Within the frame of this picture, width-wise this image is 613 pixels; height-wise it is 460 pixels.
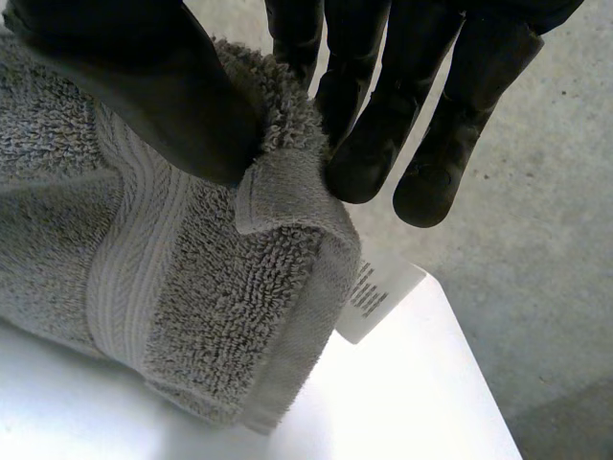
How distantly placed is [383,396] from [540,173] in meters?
0.54

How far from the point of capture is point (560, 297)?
0.72m

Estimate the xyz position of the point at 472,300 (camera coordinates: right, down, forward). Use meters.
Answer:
(0.339, 0.147, 0.751)

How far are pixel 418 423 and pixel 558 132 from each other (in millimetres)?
576

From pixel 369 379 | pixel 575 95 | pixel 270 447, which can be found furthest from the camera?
pixel 575 95

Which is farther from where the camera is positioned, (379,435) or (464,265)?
(464,265)

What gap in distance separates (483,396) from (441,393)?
0.06 meters

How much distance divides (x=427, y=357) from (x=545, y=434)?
24.07 inches

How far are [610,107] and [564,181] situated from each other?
134 mm

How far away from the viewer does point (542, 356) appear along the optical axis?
0.76 metres

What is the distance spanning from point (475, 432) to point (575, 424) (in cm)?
65.5

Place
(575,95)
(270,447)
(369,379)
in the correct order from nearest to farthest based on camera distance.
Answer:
1. (270,447)
2. (369,379)
3. (575,95)

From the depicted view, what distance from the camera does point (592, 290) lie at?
0.71m

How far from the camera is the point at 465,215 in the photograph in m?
0.71

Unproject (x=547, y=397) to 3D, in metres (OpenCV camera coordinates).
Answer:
(0.514, 0.359, 0.786)

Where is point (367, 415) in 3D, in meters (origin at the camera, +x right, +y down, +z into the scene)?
(0.053, 0.157, 0.312)

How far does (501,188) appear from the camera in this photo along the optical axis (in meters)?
0.69

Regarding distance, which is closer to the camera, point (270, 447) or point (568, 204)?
point (270, 447)

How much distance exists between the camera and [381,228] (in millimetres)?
739

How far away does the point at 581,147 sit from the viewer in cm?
64.8

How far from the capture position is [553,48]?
2.022 ft

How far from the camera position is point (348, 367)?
36.0 cm

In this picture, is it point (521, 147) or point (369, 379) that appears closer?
point (369, 379)
